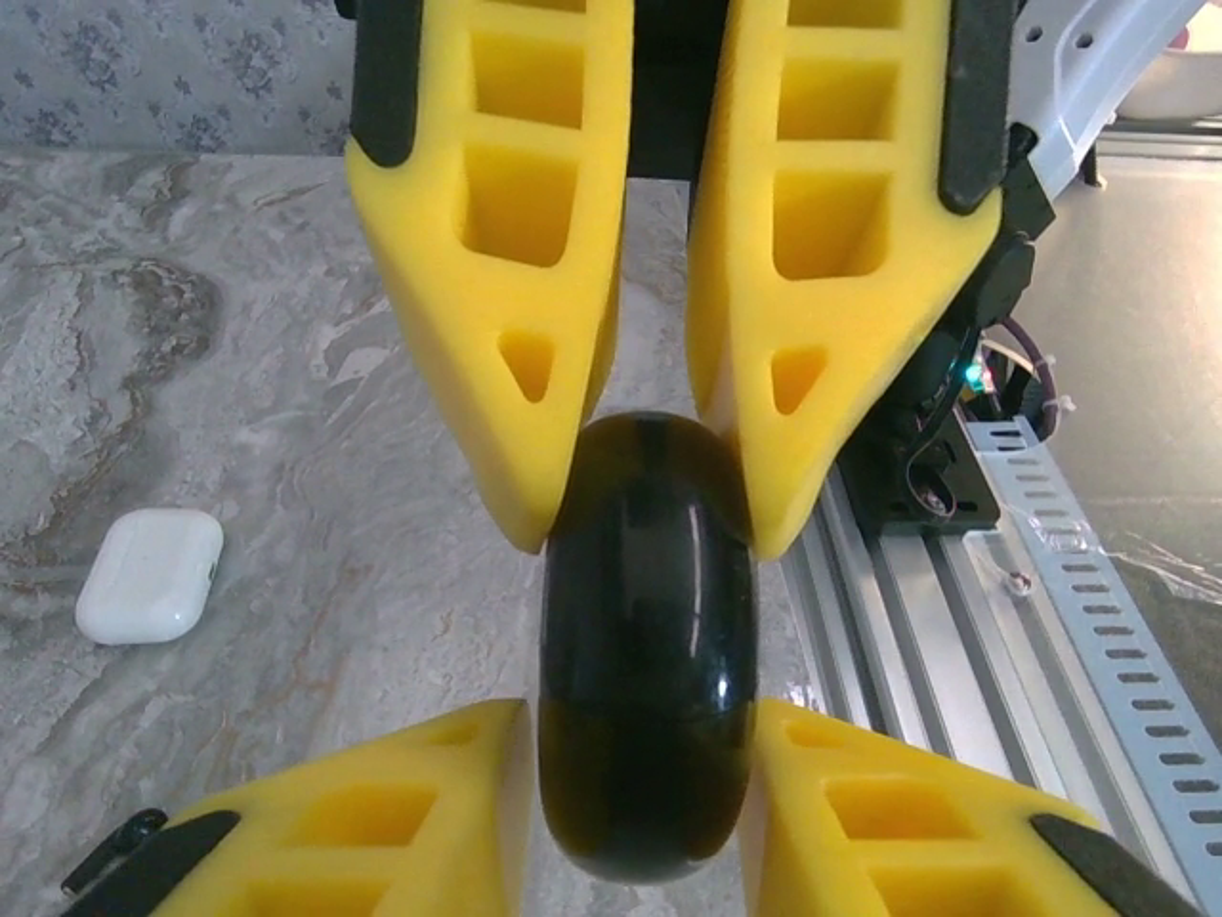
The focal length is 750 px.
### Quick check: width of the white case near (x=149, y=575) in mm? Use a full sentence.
In reality, the white case near (x=149, y=575) is 45 millimetres wide.

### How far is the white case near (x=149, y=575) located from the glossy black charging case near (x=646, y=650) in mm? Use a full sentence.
The segment joining the white case near (x=149, y=575) and the glossy black charging case near (x=646, y=650) has a length of 295 millimetres.

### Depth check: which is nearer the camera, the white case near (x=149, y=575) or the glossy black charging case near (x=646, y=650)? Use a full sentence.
Between the white case near (x=149, y=575) and the glossy black charging case near (x=646, y=650), the one that comes first in depth is the glossy black charging case.

